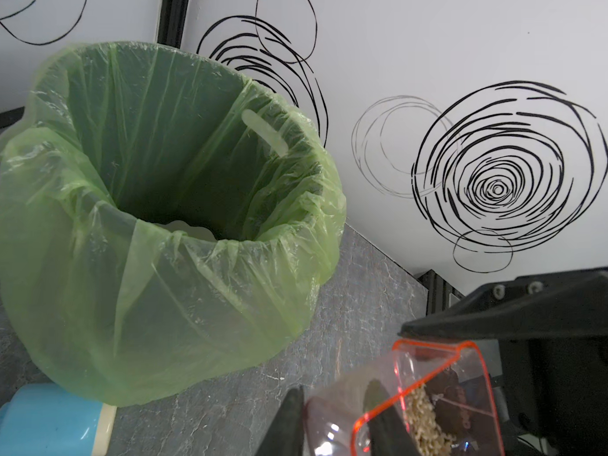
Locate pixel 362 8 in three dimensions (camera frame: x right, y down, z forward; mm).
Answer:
(96, -327, 467)

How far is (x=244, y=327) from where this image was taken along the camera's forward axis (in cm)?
20.2

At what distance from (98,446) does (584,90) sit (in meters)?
0.697

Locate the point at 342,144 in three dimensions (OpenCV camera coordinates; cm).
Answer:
(8.2, -16.0, 60.5)

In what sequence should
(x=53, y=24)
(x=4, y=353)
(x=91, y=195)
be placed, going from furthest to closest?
(x=53, y=24) > (x=4, y=353) > (x=91, y=195)

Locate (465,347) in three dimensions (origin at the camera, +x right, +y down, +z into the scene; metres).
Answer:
(0.063, 0.044, 0.108)

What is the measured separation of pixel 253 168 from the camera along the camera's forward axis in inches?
13.30

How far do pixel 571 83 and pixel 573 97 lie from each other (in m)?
0.022

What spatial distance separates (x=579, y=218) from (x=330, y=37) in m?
0.548

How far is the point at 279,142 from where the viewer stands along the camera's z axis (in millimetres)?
307

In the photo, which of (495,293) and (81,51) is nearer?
(495,293)

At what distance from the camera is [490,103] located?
18.10 inches

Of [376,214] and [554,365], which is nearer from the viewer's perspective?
[554,365]

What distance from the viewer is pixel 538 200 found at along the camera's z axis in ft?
1.666

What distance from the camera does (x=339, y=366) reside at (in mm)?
449

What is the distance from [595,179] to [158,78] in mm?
650

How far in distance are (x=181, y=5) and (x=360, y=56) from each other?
34.3cm

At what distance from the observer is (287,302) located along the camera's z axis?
0.703 feet

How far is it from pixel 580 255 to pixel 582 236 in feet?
0.152

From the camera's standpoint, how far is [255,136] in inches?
12.63

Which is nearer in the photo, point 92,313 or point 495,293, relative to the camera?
point 495,293

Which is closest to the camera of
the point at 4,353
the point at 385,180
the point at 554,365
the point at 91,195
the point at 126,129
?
the point at 554,365

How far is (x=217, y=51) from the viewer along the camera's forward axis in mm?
612
